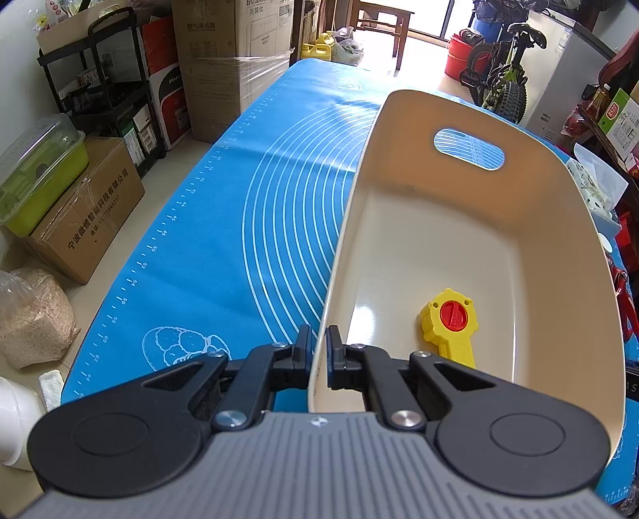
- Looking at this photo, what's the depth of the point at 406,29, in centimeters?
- 141.0 cm, roughly.
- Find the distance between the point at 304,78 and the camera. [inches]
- Roughly 18.4 in.
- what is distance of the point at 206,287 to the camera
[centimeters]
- Depth: 24.3 cm.
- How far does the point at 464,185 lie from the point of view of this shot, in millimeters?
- Maybe 297 mm.
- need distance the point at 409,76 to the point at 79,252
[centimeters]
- Roughly 197.4 cm in a straight line.
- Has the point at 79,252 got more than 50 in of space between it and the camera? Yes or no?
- no
